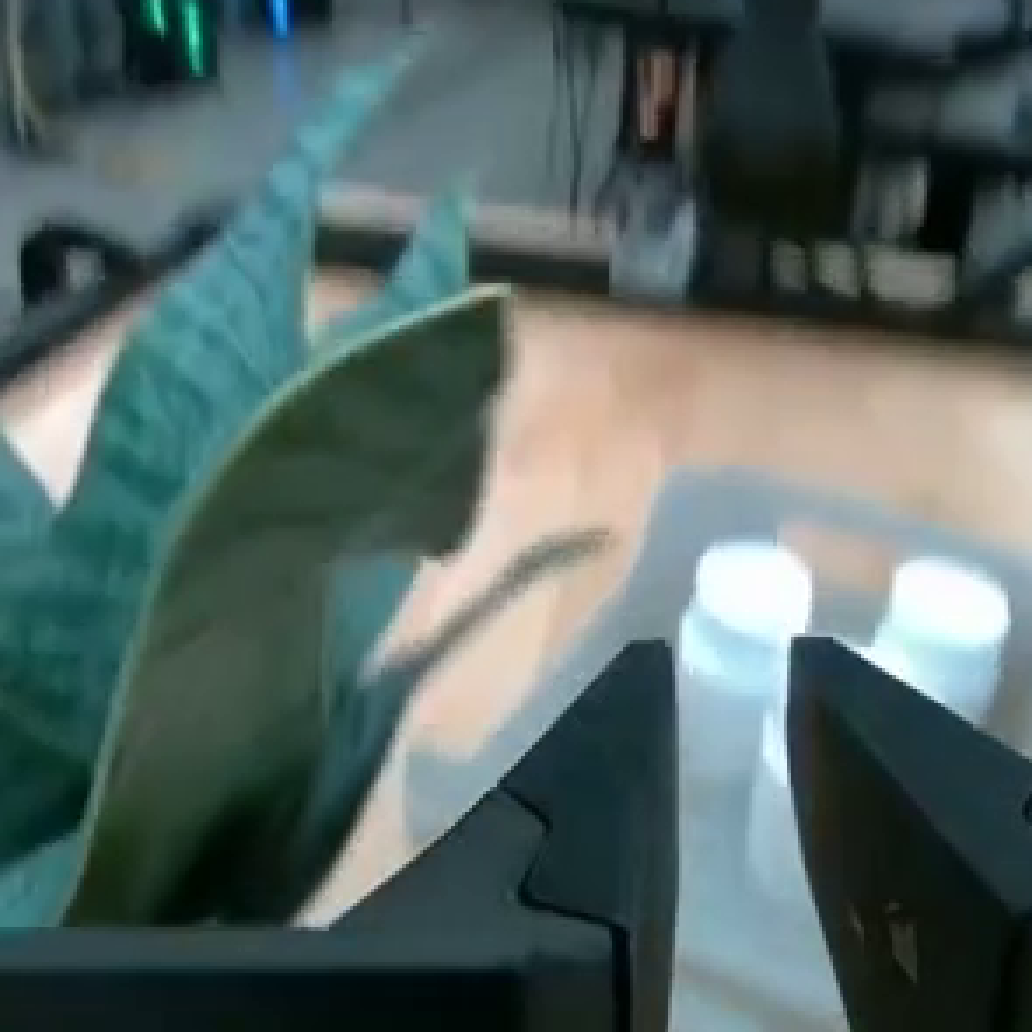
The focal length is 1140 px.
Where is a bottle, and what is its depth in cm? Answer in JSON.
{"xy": [743, 620], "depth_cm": 31.1}
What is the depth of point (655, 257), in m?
0.74
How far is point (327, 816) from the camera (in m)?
0.15
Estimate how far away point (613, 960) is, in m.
0.05
